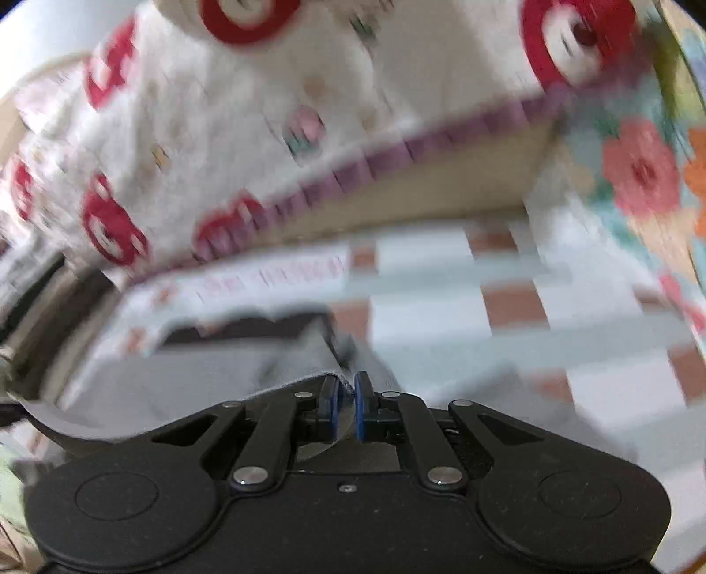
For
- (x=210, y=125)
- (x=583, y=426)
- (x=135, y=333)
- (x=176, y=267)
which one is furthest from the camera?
(x=176, y=267)

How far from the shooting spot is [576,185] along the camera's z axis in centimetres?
38.5

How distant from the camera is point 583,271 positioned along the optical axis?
1.106 ft

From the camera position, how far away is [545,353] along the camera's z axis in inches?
11.19

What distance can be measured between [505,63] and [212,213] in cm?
53.7

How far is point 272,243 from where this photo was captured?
1.930ft

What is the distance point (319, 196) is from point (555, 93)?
1.265 feet

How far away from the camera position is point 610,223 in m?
0.36

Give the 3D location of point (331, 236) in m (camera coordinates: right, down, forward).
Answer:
(-0.025, -0.124, 0.558)

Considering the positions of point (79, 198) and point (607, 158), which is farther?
point (79, 198)

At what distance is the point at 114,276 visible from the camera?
674 millimetres

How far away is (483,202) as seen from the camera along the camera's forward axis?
473 mm

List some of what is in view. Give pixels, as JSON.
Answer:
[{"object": "flowered cloth", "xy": [640, 177]}]

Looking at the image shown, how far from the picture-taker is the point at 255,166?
48.8 cm

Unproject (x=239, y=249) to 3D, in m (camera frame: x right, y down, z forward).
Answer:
(-0.203, -0.113, 0.606)

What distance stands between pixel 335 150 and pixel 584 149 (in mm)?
373

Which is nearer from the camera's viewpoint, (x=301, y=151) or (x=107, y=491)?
(x=107, y=491)

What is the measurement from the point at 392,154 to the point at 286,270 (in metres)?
0.24
